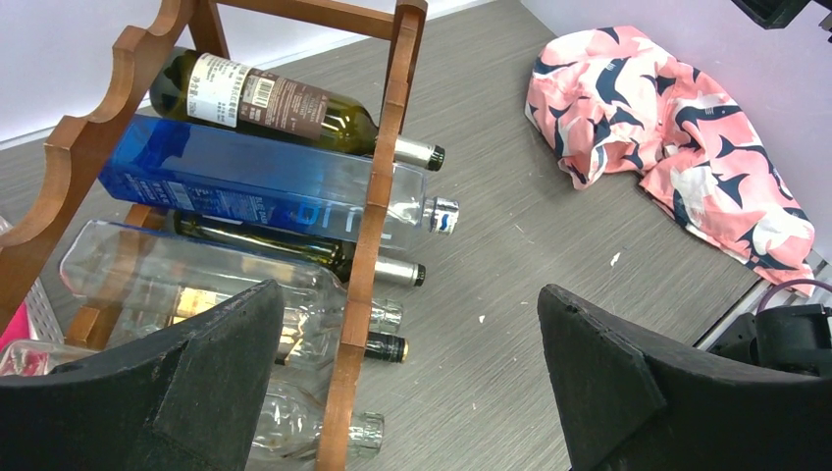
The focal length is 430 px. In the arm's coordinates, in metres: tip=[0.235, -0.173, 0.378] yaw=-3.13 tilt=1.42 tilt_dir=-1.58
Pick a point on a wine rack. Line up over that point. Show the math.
Wine rack: pixel (81, 141)
Going straight down, the gripper lands at: (358, 426)
Gap right in the picture ≈ -0.203 m
Gap up in the picture ≈ 0.134 m
Picture right, in the arm's axes = (cos(yaw), sin(yaw)) = (cos(-3.13), sin(-3.13)) = (-1.000, -0.012)
Picture up, in the arm's axes = (-sin(yaw), cos(yaw)) = (0.012, -1.000)
Move = gap right · picture right + gap up · picture up = -0.203 · (-1.000, -0.012) + 0.134 · (0.012, -1.000) = (0.205, -0.132) m
Target = tip + move = (0.235, -0.173) + (0.205, -0.132) = (0.440, -0.305) m
Length of the move = √(0.205² + (-0.132)²) = 0.244 m
Lined up before moving (within 0.02 m)? 0.244 ≥ 0.02, so no
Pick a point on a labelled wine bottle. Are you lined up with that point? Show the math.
Labelled wine bottle: pixel (331, 252)
Going straight down, the gripper lands at: (358, 426)
Gap right in the picture ≈ -0.042 m
Gap up in the picture ≈ 0.143 m
Picture right, in the arm's axes = (cos(yaw), sin(yaw)) = (cos(-3.13), sin(-3.13)) = (-1.000, -0.012)
Picture up, in the arm's axes = (-sin(yaw), cos(yaw)) = (0.012, -1.000)
Move = gap right · picture right + gap up · picture up = -0.042 · (-1.000, -0.012) + 0.143 · (0.012, -1.000) = (0.044, -0.142) m
Target = tip + move = (0.235, -0.173) + (0.044, -0.142) = (0.279, -0.315) m
Length of the move = √(0.044² + (-0.142)²) = 0.149 m
Lined up (within 0.02 m)? 0.149 ≥ 0.02, so no
